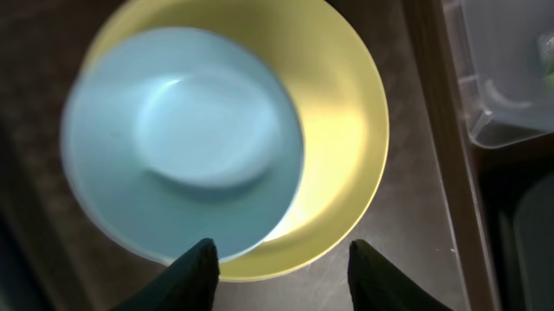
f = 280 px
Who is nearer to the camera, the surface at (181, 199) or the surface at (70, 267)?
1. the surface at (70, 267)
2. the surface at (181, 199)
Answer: 2. the surface at (181, 199)
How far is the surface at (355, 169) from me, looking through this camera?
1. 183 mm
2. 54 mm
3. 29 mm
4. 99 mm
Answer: 1. 183 mm
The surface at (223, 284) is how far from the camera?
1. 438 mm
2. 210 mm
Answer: 2. 210 mm
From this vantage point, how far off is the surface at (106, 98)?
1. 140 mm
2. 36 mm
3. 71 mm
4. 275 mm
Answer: 1. 140 mm
